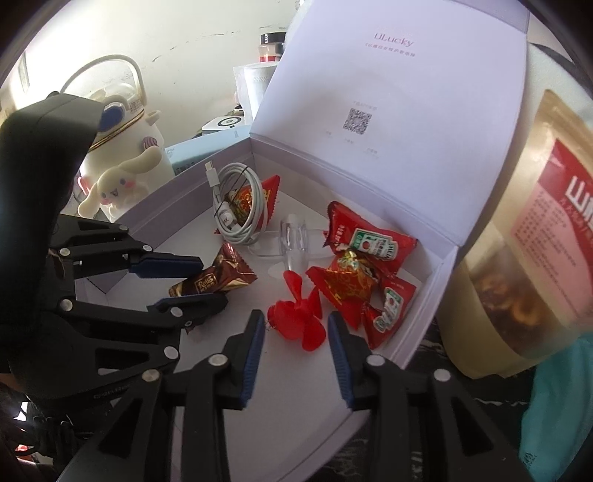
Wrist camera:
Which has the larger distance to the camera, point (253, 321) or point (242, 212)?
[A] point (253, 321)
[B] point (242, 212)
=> [B]
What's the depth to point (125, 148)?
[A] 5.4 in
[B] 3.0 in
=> [A]
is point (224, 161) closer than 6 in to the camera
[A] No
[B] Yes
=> [A]
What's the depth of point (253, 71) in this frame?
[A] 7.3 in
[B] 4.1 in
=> [A]
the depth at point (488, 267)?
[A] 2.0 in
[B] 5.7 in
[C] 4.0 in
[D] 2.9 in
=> [C]
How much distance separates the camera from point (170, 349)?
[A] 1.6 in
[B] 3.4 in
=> [B]
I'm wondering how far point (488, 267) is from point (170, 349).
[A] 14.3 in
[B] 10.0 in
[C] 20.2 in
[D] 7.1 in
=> [D]
